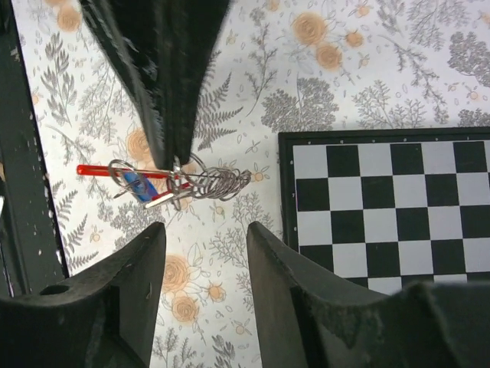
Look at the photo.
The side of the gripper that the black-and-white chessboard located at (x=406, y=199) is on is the right.
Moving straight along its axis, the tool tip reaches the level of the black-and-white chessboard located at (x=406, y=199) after 5.3 inches.
